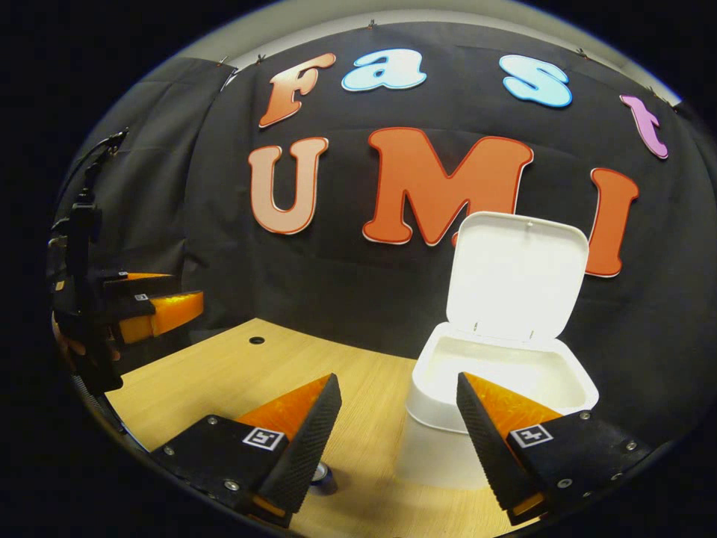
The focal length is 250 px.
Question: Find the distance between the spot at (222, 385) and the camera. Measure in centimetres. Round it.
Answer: 42 cm

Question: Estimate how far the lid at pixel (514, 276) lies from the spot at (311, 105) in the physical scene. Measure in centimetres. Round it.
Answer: 65 cm

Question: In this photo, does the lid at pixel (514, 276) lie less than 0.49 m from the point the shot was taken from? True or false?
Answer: True

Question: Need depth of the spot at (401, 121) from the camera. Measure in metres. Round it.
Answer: 0.42 m

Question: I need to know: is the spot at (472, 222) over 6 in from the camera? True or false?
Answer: True

